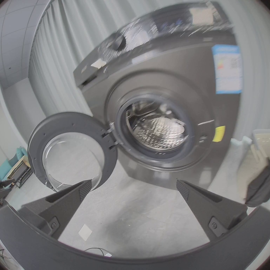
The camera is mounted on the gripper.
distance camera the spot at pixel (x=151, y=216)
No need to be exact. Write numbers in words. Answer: eighteen inches
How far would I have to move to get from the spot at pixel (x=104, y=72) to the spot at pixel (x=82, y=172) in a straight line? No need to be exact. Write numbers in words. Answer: forty-five inches
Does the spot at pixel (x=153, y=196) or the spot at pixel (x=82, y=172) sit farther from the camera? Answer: the spot at pixel (x=82, y=172)
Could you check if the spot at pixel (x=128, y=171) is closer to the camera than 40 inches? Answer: yes
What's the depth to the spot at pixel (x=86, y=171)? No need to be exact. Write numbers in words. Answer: thirty-nine inches
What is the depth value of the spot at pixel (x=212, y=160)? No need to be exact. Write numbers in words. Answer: eleven inches
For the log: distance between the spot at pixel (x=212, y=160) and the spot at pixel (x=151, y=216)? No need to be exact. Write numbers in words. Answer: nineteen inches
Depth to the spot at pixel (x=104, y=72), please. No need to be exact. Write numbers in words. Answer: eleven inches
